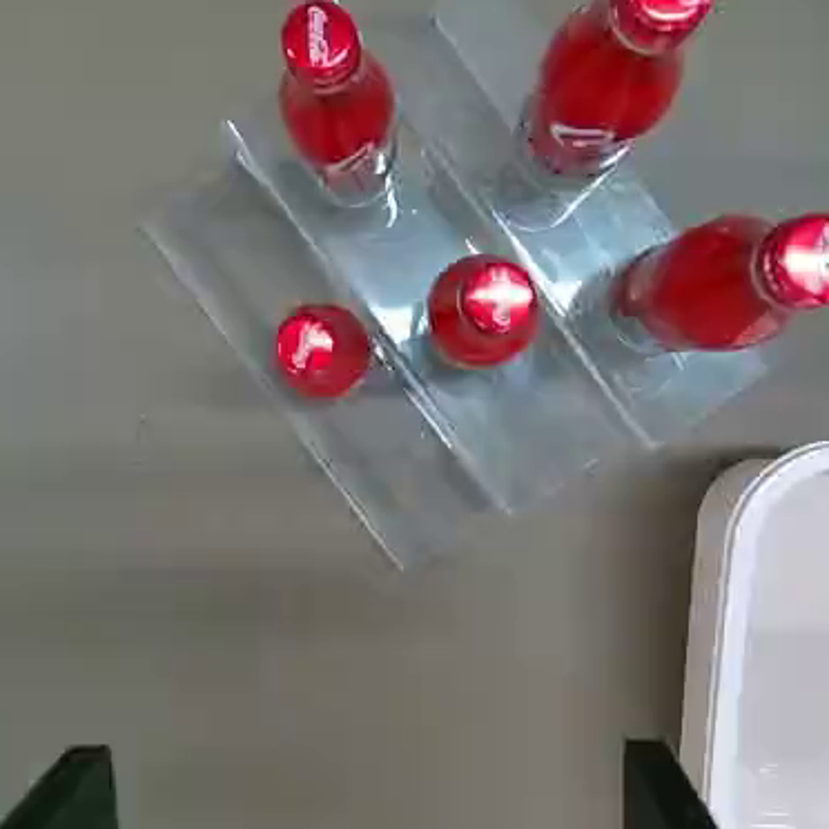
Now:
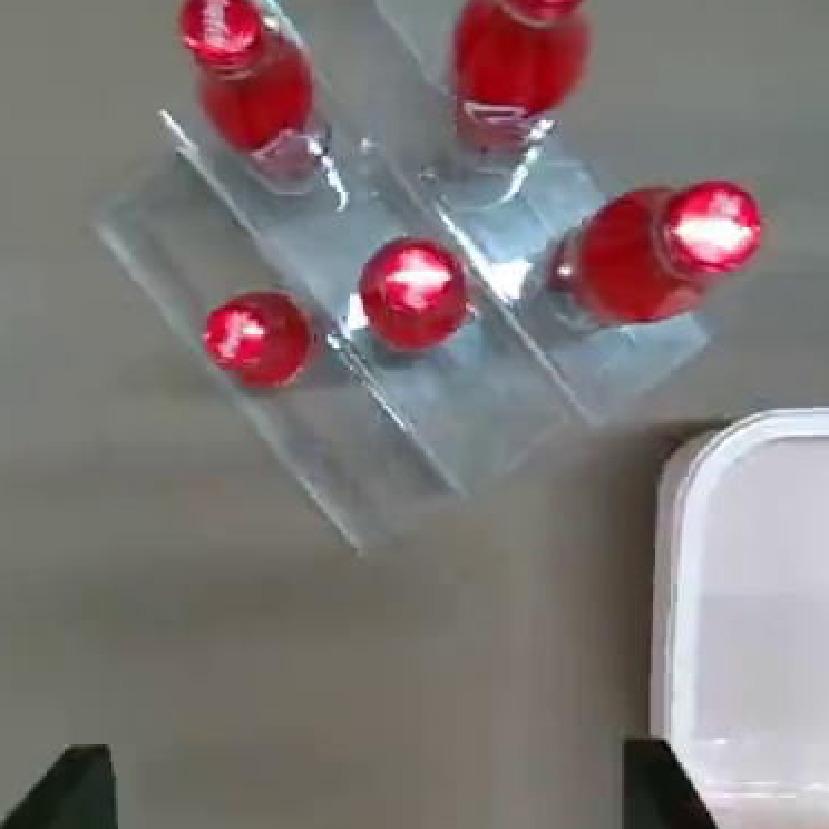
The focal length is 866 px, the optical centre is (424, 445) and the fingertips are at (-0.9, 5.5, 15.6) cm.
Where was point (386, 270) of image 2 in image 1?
[468, 287]
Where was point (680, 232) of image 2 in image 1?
[786, 263]
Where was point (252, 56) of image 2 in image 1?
[345, 71]
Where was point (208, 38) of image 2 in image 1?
[309, 52]
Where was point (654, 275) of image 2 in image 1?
[745, 303]
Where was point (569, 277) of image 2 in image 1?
[637, 302]
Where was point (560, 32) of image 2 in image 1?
[663, 60]
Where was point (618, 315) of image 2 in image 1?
[692, 341]
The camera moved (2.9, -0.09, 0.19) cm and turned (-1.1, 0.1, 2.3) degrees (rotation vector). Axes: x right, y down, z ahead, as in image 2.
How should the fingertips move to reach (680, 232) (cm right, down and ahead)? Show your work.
Match in image 1: (786, 263)
Lens distortion: small
Corrected for the turn = (786, 263) rotated by (1.1, -0.1, -2.3) degrees = (778, 231)
Shift in x = 778 - 680 = 98 px
Pixels from centre = 778 - 424 = 354 px
Depth = (focal length * move right - pixels from centre * move ahead) / shift = (866 * 2.9 - 354 * 0.19) / 98 = (2511.4 - 67.26) / 98 = 2444.14 / 98 = 24.9 cm
Right of the camera = (x - centre x) * depth / focal length = (680 - 424) * 24.9 / 866 = 7.4 cm
Down from the camera = (y - centre y) * depth / focal length = (232 - 445) * 24.9 / 866 = -6.1 cm
Offset = (right, down, depth) - fingertips = (7.4, -6.1, 24.9) - (-0.9, 5.5, 15.6) = (8.3, -11.6, 9.3) cm
Between the fingers? no
